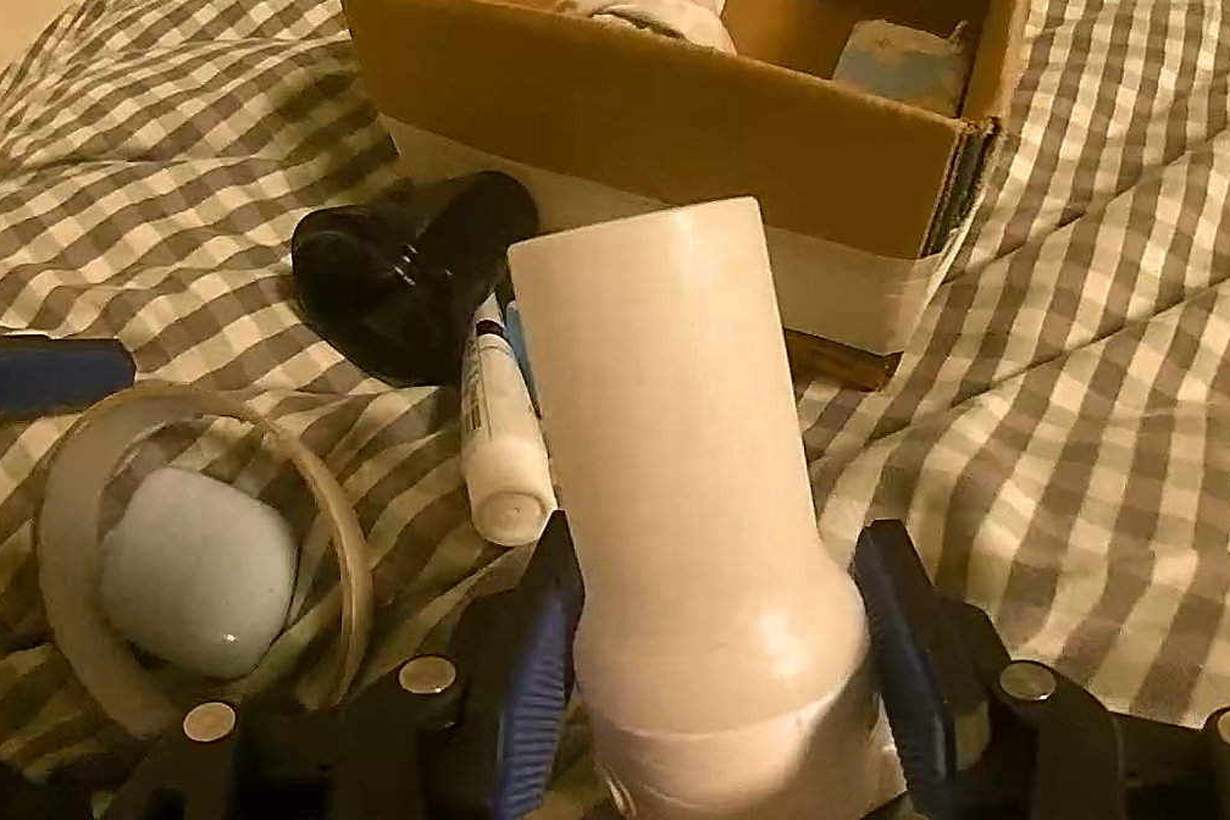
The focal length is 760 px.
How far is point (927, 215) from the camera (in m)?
0.159
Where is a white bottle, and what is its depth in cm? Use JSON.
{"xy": [508, 471], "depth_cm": 16.0}
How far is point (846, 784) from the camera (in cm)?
8.8
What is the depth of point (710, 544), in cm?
8.1
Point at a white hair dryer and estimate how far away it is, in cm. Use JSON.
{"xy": [744, 752], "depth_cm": 8.0}
